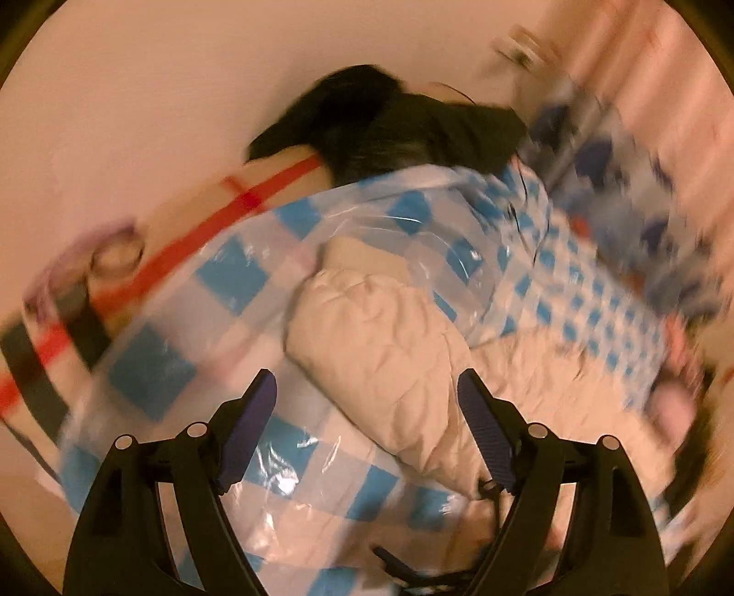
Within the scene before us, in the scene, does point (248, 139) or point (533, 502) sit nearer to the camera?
point (533, 502)

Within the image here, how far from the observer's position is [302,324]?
0.222 meters

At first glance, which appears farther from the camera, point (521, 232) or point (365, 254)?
point (521, 232)

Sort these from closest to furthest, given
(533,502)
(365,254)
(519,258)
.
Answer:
(533,502) < (365,254) < (519,258)

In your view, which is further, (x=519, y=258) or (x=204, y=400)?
(x=519, y=258)

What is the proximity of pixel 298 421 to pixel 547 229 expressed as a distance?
785mm

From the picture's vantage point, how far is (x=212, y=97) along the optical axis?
0.603 feet

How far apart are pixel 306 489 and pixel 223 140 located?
1.052ft

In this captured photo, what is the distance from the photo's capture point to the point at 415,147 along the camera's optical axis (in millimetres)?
316

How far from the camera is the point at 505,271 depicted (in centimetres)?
45.9

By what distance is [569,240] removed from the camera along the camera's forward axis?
677 mm

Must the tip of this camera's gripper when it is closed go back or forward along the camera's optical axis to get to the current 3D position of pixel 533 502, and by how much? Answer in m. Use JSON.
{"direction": "back", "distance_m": 0.085}

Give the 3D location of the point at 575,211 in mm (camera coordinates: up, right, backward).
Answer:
(323, 756, -774)

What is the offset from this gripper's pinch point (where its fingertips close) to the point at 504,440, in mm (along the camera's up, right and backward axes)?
(-7, 43, 59)

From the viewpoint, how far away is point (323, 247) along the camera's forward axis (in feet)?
0.894

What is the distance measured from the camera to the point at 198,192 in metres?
0.218

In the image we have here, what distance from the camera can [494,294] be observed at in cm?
43.4

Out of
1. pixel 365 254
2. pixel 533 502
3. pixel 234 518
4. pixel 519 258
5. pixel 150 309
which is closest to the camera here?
pixel 533 502

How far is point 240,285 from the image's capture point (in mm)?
210

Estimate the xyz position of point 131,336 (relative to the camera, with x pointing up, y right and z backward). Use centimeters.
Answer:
(-2.4, -15.6, -14.4)

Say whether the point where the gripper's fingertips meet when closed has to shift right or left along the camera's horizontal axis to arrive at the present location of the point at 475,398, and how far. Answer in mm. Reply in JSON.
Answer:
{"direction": "right", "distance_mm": 42}

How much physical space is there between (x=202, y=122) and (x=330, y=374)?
0.838 ft

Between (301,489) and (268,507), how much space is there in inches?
1.09

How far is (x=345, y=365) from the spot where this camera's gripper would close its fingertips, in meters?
0.094

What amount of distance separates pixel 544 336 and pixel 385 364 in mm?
445

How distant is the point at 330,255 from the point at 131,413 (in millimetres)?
221

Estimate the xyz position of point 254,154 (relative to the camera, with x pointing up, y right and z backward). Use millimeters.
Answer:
(168, -125, -278)
